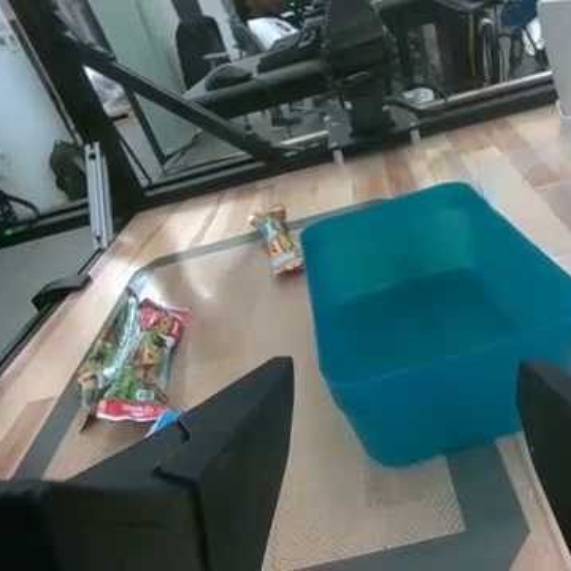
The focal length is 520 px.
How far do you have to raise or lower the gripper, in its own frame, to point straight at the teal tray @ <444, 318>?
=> down 3.5in
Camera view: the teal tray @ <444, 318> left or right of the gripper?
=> right
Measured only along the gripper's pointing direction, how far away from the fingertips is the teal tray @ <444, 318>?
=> about 9.0in
